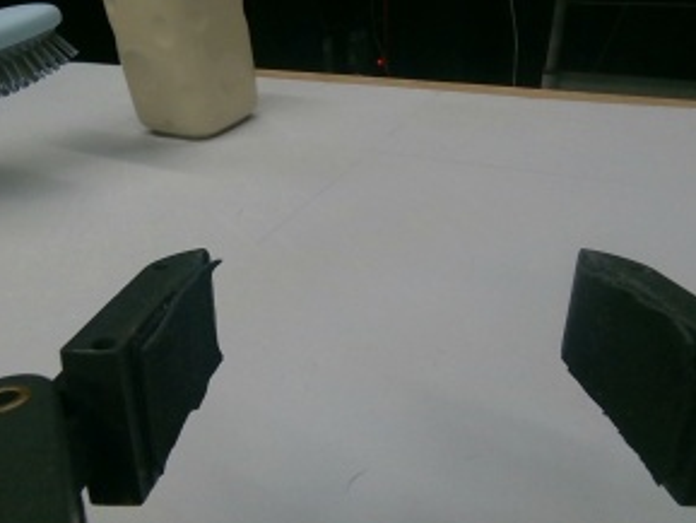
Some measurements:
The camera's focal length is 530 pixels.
Operator: In terms of distance from the camera, does the surface at x=169, y=71 exceed the surface at x=559, y=25? Reply YES or NO.
Robot: NO.
Operator: distance camera the cup at x=181, y=51
Answer in a sentence.
Robot: The cup at x=181, y=51 sits about 36.4cm away.
Operator: Please report the distance between the lens and the surface at x=603, y=114. Answer in a sentence.
Robot: It's about 39.9cm away.
Operator: depth of the surface at x=692, y=420
Tell me briefly.
Robot: About 7.1cm.
Operator: Could you estimate how far the surface at x=304, y=410 is from the camera? Tell me briefly.
Robot: Approximately 17.7cm.
Operator: Is it the surface at x=229, y=56 or the surface at x=263, y=502 that's closer to the camera? Answer in a sentence.
Robot: The surface at x=263, y=502 is closer to the camera.
